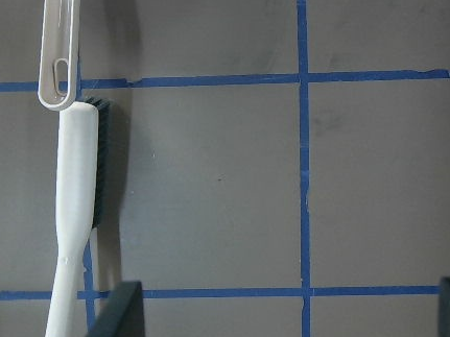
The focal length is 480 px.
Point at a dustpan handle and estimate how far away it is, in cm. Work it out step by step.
Pixel: (58, 62)
Opposite edges: (42, 42), (77, 43)
Apparent size = sqrt((77 - 42)^2 + (43 - 42)^2) = 35 px
Real size: about 3.3 cm
Depth = focal length * real size / apparent size = 480 * 3.3 / 35 = 45.3 cm
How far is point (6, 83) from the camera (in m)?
0.523
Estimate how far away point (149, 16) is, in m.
0.512
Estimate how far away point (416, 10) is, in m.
0.503
